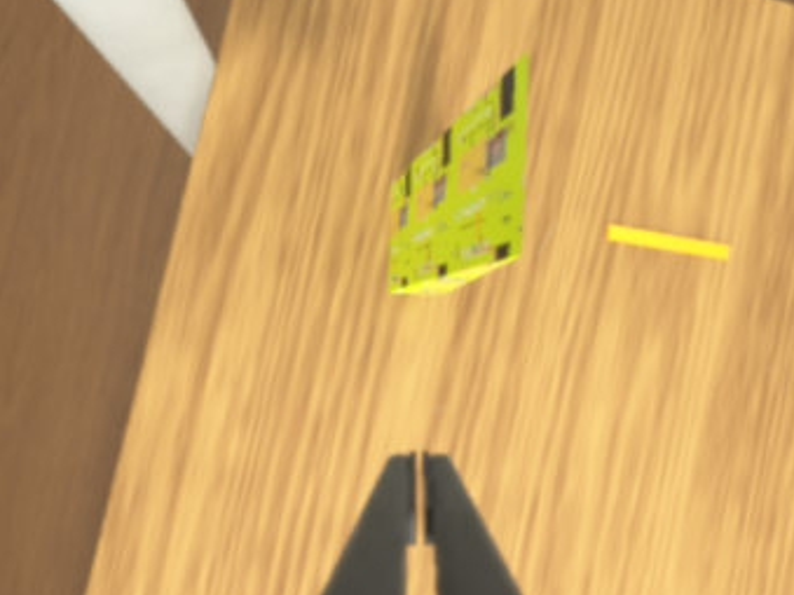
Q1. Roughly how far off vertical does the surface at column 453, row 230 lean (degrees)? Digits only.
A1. 11

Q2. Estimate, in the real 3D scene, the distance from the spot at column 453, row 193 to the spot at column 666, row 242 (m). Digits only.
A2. 0.180

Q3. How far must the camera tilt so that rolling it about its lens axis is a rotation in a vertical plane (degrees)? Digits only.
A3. 84

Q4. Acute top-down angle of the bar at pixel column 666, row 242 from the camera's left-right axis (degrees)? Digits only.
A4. 9

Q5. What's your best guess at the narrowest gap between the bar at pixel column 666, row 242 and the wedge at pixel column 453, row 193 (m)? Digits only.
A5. 0.101

